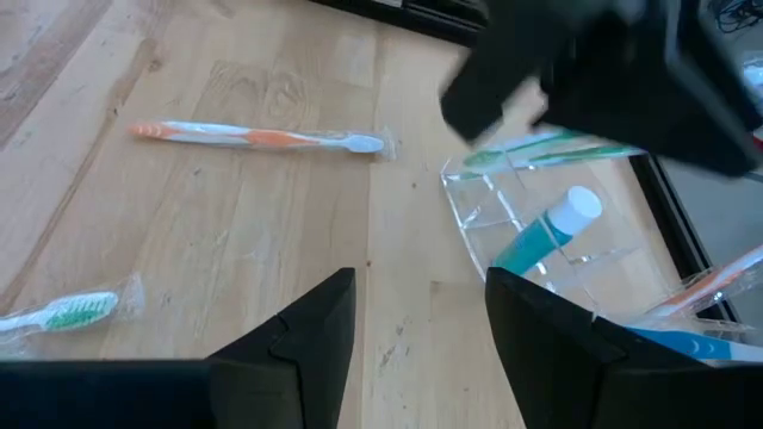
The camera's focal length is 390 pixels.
the orange toothbrush side relative to gripper (left/right): left
required lateral move for the teal tube: right
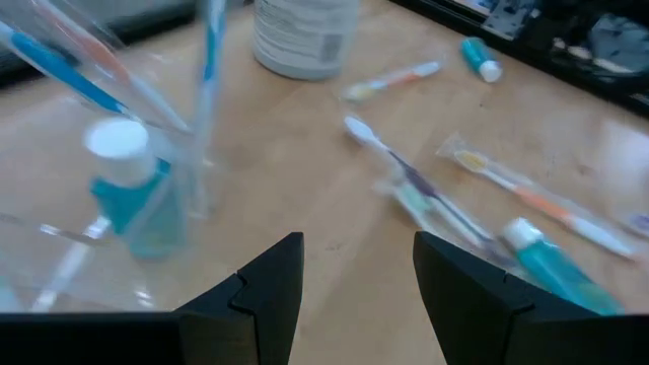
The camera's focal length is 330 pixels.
the teal tube @ (x=130, y=198) side relative to gripper (left/right): left
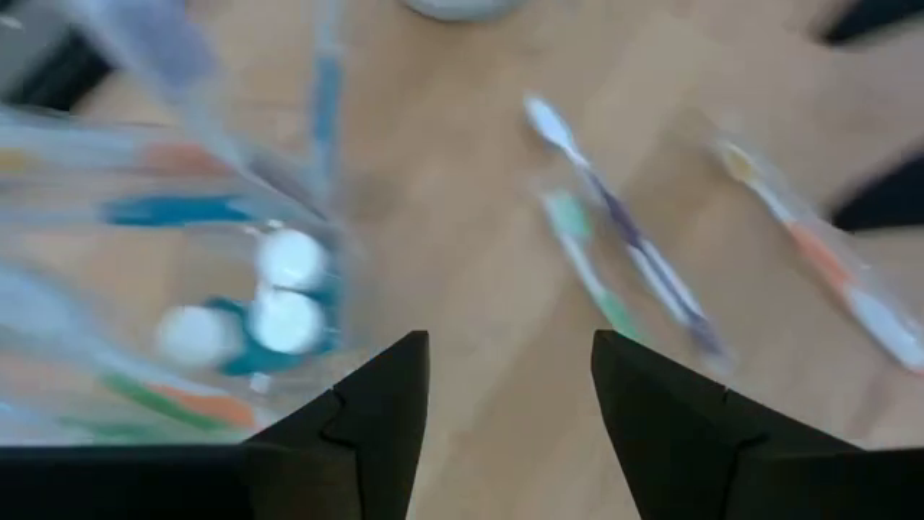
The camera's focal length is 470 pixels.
the loose toothbrushes @ (x=614, y=217) side relative to gripper (left/right): right
